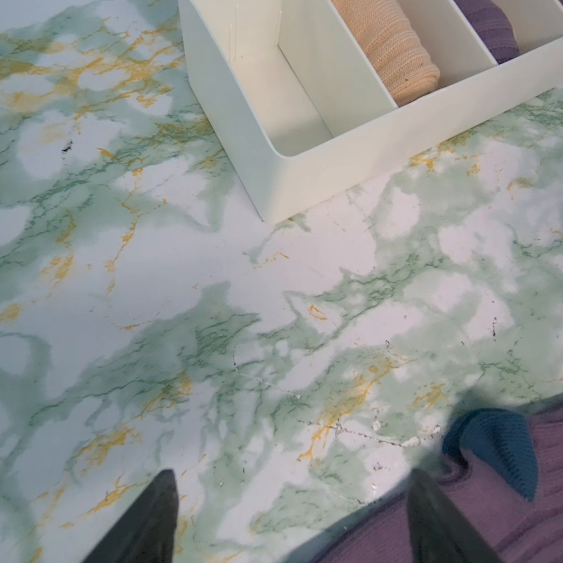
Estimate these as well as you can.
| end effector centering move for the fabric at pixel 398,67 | 6.4 centimeters right, 9.6 centimeters up |
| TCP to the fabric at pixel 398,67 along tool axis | 16.9 centimeters |
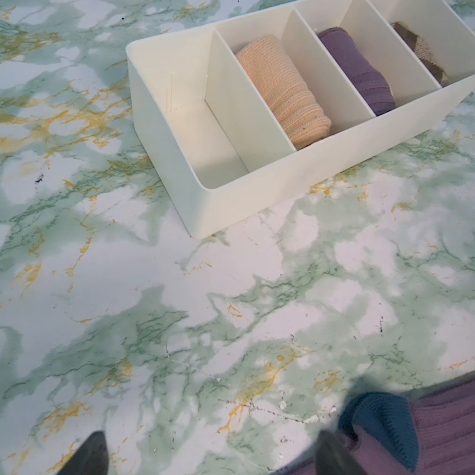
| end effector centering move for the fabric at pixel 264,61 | 4.4 centimeters right, 10.5 centimeters up |
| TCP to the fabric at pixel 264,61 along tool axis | 21.3 centimeters |
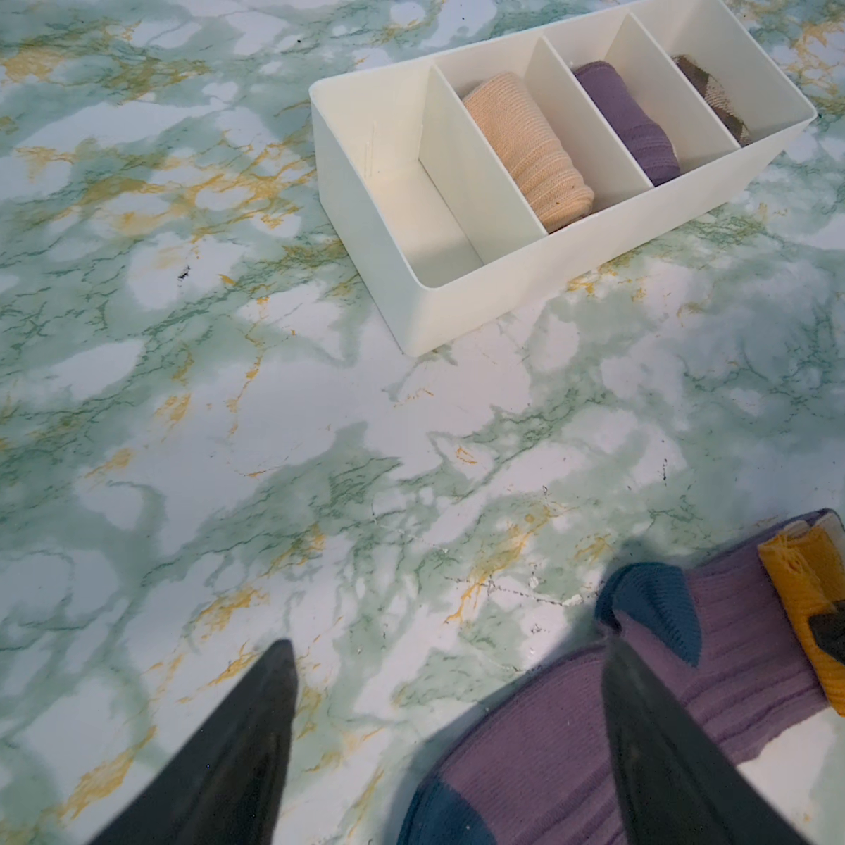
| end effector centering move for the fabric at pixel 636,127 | 11.5 centimeters right, 9.2 centimeters up |
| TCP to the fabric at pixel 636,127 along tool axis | 25.2 centimeters |
